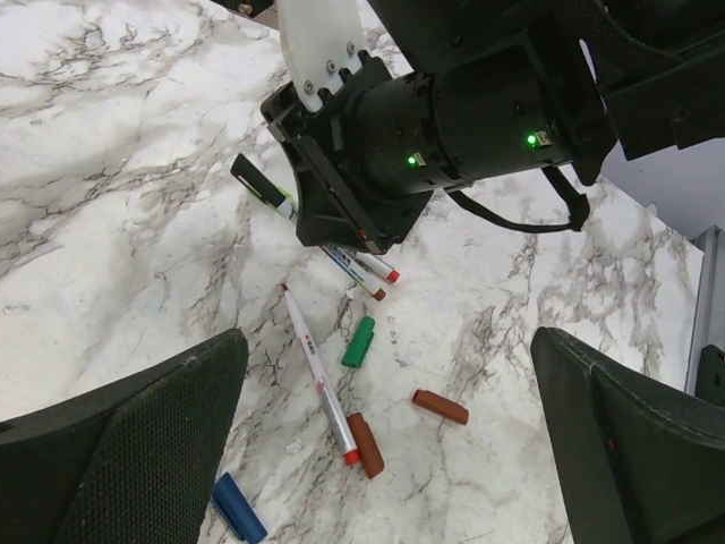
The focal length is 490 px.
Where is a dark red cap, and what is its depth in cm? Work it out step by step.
Location: (366, 444)
Edges: (356, 413), (376, 475)
Size in pixels = √((376 - 356)² + (475 - 413)²) = 65 px
True size ≈ 4.1 cm
Distance from the camera = focal length × true size / size in pixels = 490 × 4.1 / 65 = 30.9 cm
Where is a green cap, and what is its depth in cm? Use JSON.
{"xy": [357, 340], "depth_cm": 35.4}
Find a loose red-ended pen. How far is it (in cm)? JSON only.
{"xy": [316, 367], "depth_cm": 33.1}
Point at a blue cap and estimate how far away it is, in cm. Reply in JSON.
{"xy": [239, 508], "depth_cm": 27.1}
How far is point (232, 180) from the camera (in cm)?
39.3
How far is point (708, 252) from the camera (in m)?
0.628
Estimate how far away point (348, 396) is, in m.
0.339
